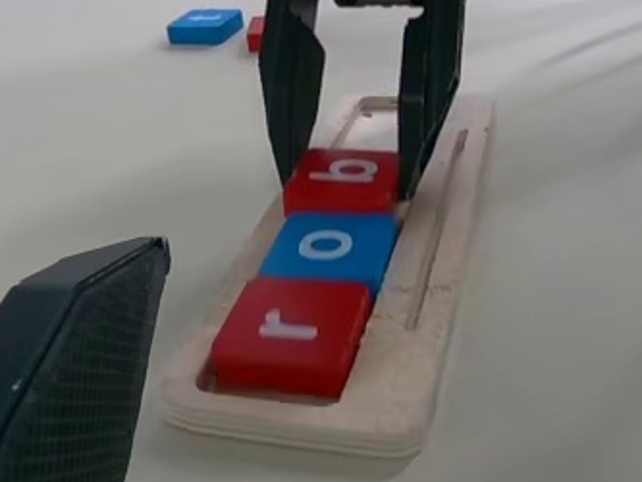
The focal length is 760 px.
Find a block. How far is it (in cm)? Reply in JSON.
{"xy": [288, 338], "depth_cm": 16.8}
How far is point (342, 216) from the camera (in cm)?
20.7
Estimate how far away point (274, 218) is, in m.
0.220
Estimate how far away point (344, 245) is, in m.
0.196
